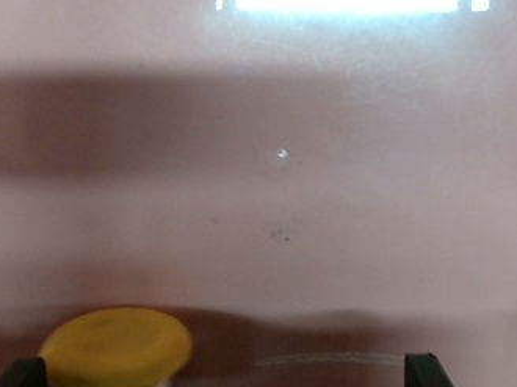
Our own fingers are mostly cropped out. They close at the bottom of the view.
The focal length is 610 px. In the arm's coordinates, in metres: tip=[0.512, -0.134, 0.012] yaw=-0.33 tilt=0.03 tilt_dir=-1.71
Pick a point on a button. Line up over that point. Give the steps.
Button: at (119, 378)
Where the gripper would land: (231, 343)
Gap right in the picture ~ -0.024 m
Gap up in the picture ~ 0.009 m, after correcting for the viewing angle (in raw pixels, the point is below the landing spot)
Picture right, in the arm's axes = (cos(yaw), sin(yaw)) = (cos(-0.33), sin(-0.33)) = (0.946, -0.324)
Picture up, in the arm's axes = (-sin(yaw), cos(yaw)) = (0.324, 0.946)
Move = gap right * picture right + gap up * picture up = -0.024 * (0.946, -0.324) + 0.009 * (0.324, 0.946) = (-0.020, 0.016) m
New position = tip + move = (0.512, -0.134) + (-0.020, 0.016) = (0.492, -0.118) m
Distance to move = sqrt((-0.020)**2 + 0.016**2) = 0.026 m
Lined up to begin with (within 0.02 m)? 0.026 >= 0.02, so no
